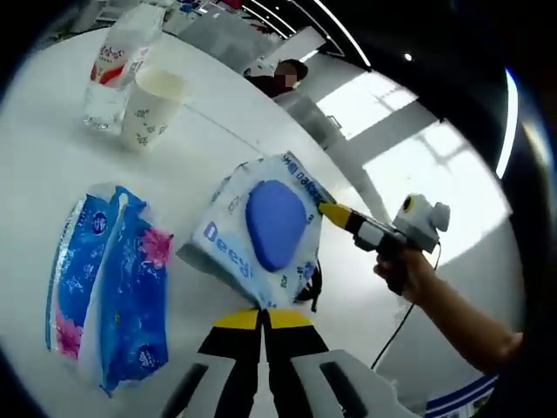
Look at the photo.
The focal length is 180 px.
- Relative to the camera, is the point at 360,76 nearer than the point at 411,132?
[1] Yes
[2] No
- [2] No
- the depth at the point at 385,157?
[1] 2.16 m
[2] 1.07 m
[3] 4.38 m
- [1] 2.16 m
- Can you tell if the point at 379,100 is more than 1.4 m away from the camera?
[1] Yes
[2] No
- [1] Yes
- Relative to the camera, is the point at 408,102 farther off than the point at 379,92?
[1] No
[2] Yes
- [1] No
